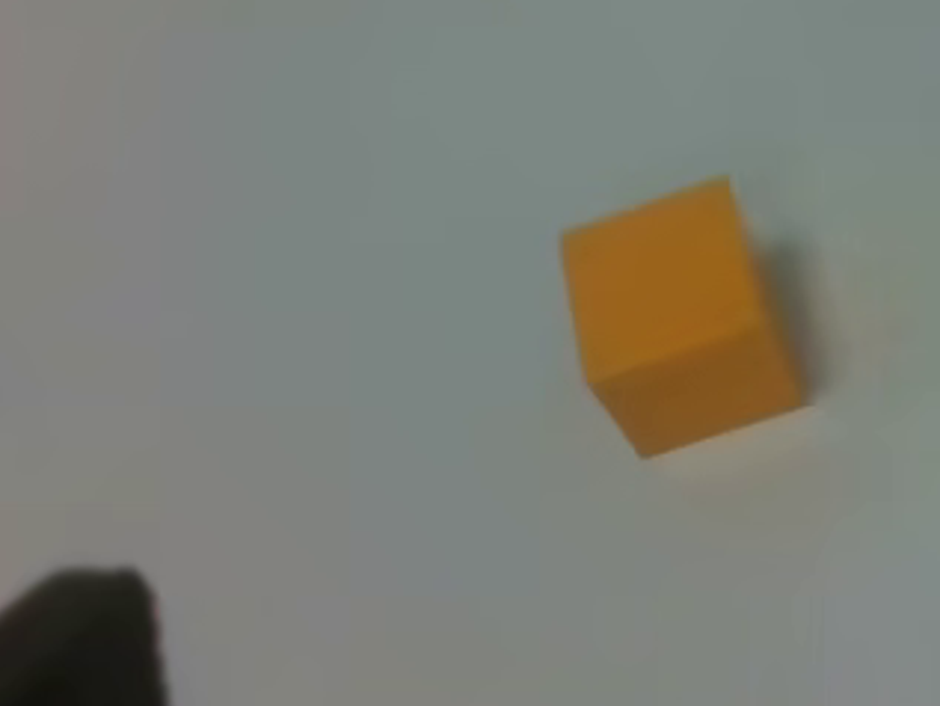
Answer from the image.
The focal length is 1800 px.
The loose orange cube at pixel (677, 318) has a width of 4.2cm.
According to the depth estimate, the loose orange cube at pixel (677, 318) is 37.8cm from the camera.
